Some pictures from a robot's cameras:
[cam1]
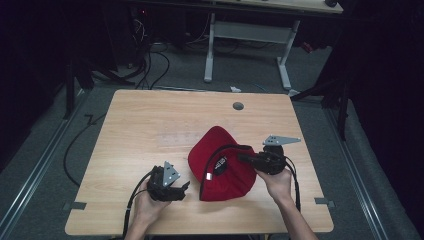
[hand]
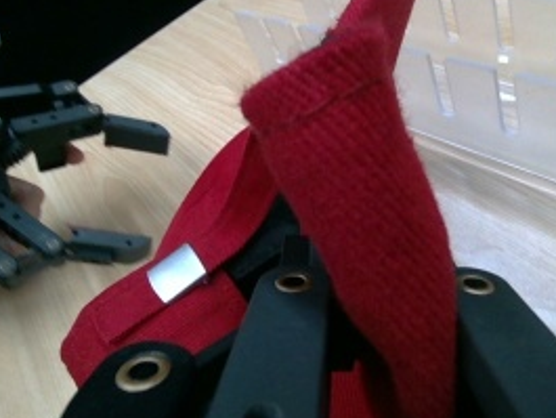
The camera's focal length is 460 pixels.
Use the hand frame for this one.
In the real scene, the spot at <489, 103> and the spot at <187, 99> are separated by 28.5 cm, point to point.
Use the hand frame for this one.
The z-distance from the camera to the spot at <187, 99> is 43.0 cm.
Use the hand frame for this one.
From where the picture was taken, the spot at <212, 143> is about 37.3 cm away.
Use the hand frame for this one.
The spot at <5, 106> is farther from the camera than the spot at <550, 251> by 5.7 cm.
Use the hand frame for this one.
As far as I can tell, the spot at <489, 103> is 22.6 cm from the camera.
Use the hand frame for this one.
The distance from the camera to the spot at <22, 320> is 32.9 cm.
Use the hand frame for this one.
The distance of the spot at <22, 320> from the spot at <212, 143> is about 18.2 cm.
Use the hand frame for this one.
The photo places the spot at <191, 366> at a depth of 6.4 cm.
